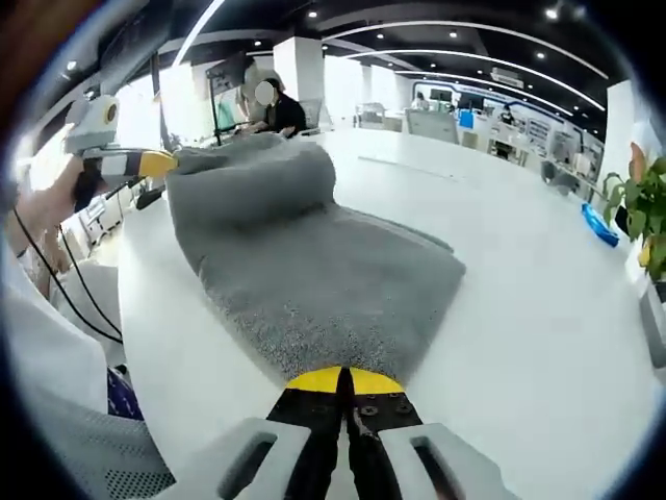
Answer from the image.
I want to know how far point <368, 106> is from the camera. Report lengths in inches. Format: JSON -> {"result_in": 92.2}
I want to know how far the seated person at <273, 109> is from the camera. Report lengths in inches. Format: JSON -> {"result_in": 63.4}
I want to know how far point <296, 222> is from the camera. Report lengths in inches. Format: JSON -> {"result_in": 9.3}
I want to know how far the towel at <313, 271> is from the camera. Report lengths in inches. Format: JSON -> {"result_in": 7.0}
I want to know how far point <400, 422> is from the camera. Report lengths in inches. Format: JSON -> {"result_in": 2.4}
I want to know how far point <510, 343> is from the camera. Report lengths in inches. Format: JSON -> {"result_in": 5.0}
